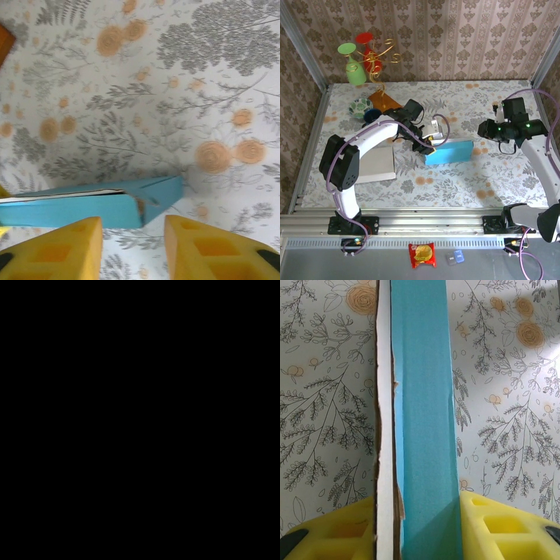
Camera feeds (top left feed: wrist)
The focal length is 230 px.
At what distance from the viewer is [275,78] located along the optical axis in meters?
0.251

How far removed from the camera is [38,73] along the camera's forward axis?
388 mm

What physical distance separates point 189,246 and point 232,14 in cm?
28.6

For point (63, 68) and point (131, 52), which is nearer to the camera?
point (131, 52)

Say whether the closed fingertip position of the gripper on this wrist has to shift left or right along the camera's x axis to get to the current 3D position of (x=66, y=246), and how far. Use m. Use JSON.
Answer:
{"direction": "left", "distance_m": 0.020}

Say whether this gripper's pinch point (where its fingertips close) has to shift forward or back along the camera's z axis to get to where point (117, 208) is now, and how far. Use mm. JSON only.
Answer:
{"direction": "forward", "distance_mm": 77}

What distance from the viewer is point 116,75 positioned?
328 mm

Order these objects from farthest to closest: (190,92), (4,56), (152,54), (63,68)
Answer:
(4,56)
(63,68)
(152,54)
(190,92)

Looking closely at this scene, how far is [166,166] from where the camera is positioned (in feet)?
0.968

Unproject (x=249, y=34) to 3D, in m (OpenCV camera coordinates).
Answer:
(0.125, -0.120, 0.263)

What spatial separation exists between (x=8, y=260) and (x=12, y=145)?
403mm

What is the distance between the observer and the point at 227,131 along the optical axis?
0.268 meters

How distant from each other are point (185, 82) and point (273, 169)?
141mm

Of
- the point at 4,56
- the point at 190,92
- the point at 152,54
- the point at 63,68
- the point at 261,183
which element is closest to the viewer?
the point at 261,183

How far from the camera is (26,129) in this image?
1.293ft

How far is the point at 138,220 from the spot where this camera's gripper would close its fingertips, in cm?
7.5

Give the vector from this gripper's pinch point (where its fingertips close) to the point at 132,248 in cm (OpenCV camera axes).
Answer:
(-0.7, 11.2, 21.5)

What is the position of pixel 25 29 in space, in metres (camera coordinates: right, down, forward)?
(-0.211, -0.204, 0.406)

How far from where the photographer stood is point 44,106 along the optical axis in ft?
1.246

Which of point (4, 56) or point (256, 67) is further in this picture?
point (4, 56)

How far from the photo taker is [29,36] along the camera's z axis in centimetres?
40.2

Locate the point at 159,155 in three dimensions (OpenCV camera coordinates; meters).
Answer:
(0.025, 0.019, 0.299)

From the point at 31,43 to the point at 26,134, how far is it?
0.531 feet

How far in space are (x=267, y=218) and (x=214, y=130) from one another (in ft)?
0.366

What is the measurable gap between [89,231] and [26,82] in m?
0.397

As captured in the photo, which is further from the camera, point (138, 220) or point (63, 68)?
point (63, 68)

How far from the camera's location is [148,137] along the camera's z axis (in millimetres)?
305
